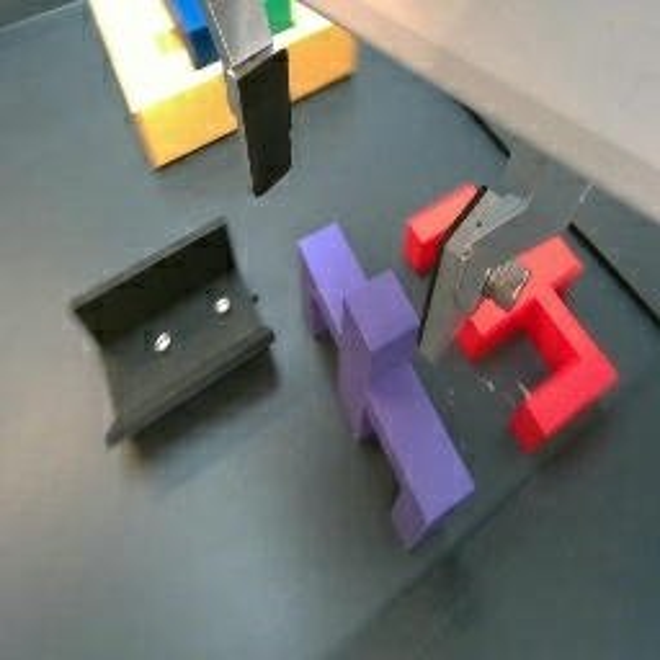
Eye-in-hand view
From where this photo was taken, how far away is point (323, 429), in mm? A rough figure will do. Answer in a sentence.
The camera is 294mm from point (323, 429).

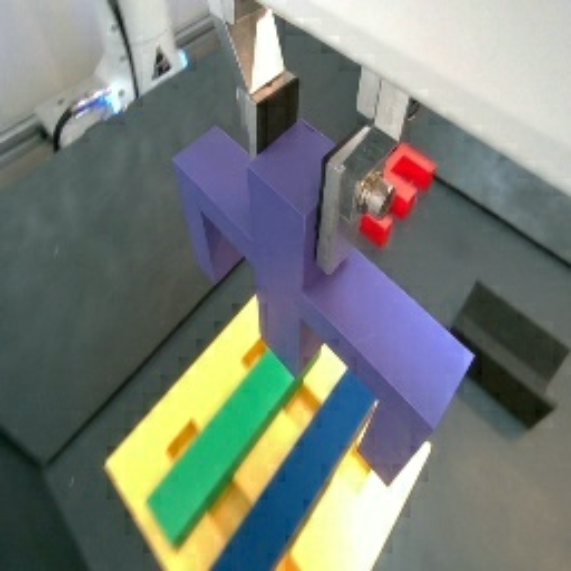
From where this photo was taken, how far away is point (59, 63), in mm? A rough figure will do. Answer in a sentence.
The camera is 747mm from point (59, 63).

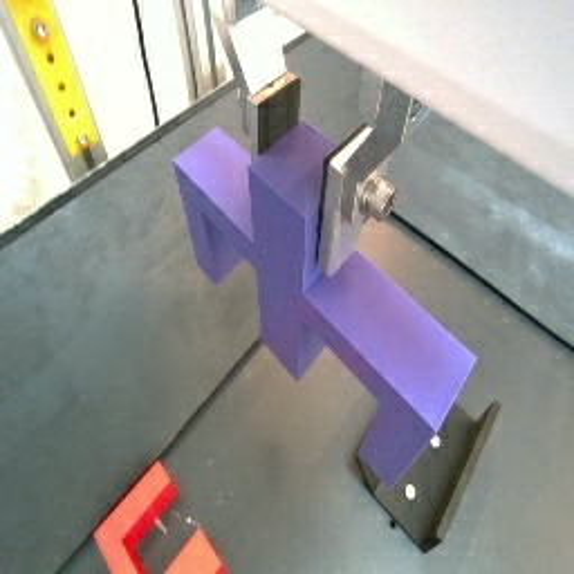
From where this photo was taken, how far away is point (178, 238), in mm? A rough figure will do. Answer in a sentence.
The camera is 372mm from point (178, 238).

